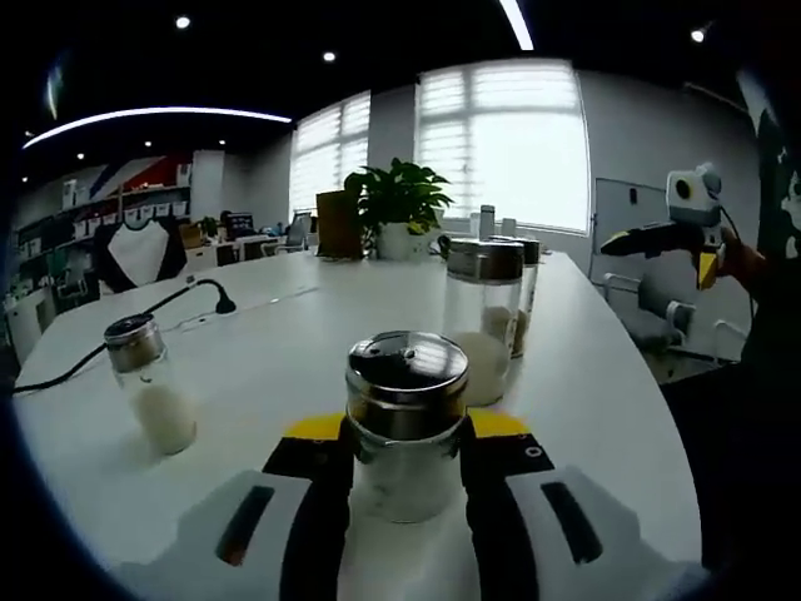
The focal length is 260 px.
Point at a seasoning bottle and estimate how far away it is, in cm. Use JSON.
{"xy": [484, 268], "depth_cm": 15.4}
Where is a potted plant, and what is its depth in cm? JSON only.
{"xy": [402, 199], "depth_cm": 84.3}
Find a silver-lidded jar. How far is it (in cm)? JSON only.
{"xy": [404, 376], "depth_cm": 7.8}
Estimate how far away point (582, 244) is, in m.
1.864
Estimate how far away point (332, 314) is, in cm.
37.1
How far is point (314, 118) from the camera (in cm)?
321.3
